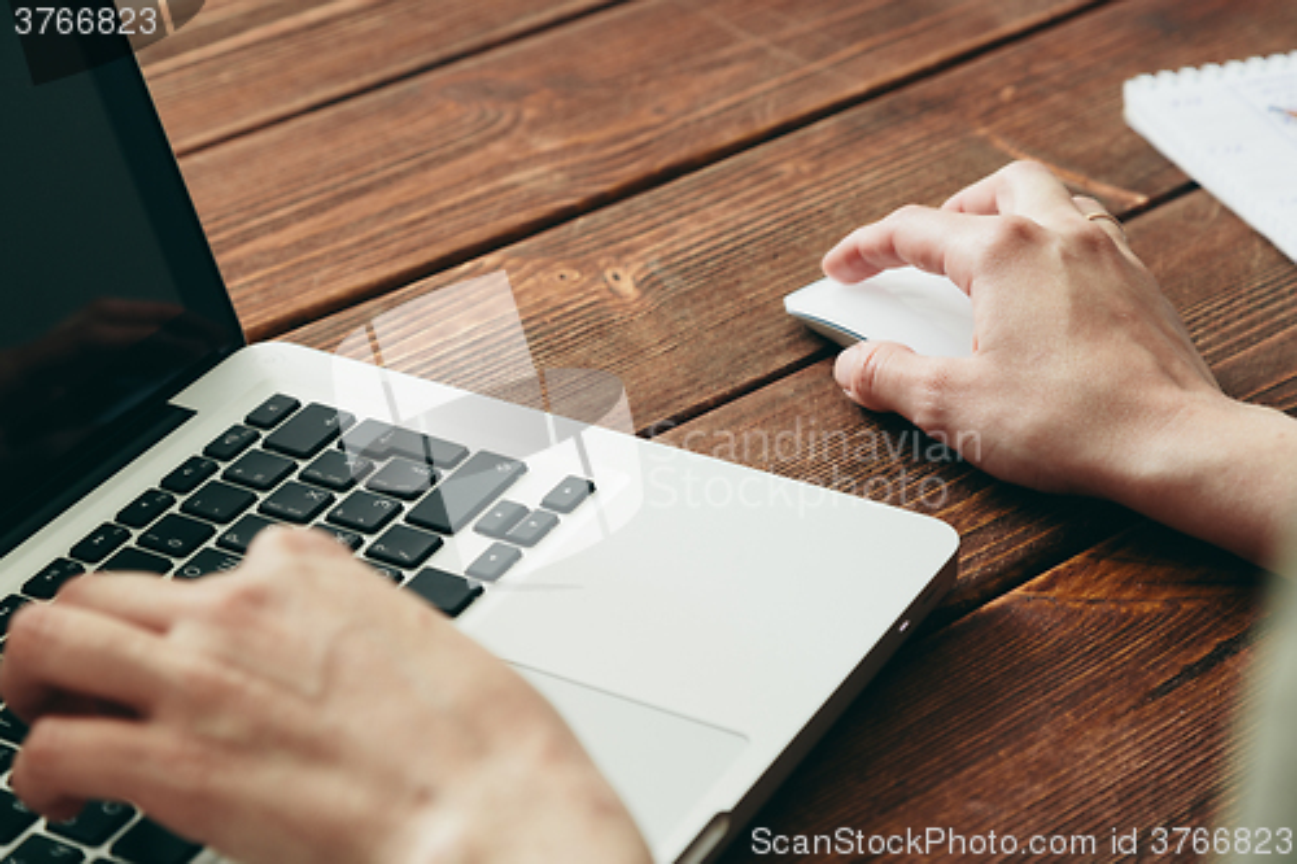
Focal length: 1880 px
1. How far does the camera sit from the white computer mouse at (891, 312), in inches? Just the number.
27.4
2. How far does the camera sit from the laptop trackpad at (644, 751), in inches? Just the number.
20.6
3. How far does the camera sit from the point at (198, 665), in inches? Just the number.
18.9
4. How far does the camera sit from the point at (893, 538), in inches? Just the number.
22.7
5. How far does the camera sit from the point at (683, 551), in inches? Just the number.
22.7
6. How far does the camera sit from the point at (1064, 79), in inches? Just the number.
34.5
